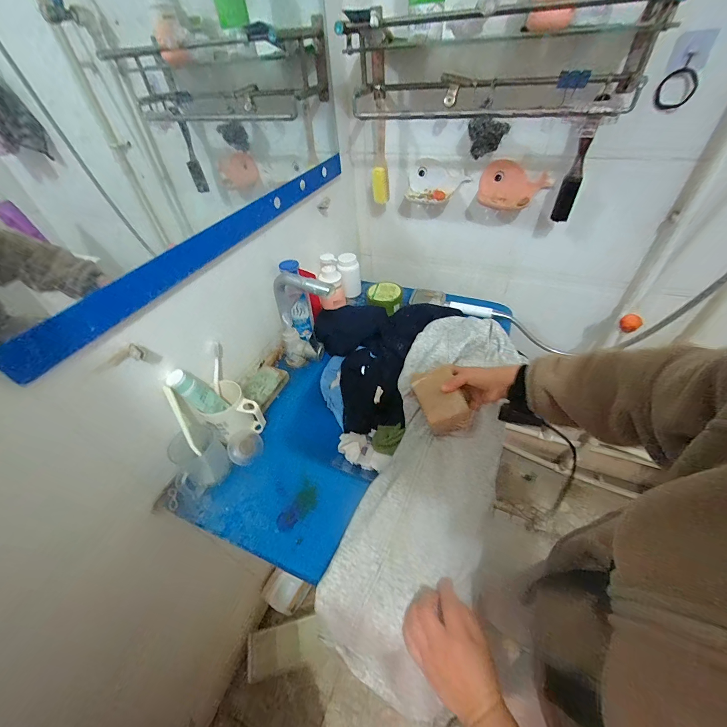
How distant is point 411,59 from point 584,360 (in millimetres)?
652

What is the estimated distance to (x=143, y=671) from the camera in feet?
2.649

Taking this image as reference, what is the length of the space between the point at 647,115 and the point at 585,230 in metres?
0.250

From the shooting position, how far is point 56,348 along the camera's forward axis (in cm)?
36.5

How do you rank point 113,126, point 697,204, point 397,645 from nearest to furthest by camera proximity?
point 397,645, point 697,204, point 113,126

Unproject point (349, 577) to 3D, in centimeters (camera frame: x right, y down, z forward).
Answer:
(-2.0, 29.6, 44.1)

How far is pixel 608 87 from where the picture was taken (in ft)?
1.870

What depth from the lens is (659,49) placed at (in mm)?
518

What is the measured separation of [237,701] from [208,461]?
828 millimetres

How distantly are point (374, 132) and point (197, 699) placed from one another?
151.8 cm

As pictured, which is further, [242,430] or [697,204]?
[697,204]

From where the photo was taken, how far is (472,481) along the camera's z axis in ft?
1.710

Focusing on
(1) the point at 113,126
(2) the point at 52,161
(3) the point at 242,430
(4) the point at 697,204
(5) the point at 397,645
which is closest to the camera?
(5) the point at 397,645

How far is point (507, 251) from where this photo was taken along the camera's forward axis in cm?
87.6

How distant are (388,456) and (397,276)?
24.11 inches

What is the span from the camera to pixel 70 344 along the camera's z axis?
0.374 metres

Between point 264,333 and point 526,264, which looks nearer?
point 264,333

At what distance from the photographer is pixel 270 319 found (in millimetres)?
764

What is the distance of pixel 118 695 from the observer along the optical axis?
75.8 centimetres

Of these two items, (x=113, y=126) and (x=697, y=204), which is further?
(x=113, y=126)

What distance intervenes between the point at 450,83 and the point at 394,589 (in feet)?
2.942

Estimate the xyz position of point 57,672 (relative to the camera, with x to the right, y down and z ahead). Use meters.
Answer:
(-0.675, 0.682, 0.704)

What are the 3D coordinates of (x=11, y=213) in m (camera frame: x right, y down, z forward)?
(-1.387, -0.590, 1.258)
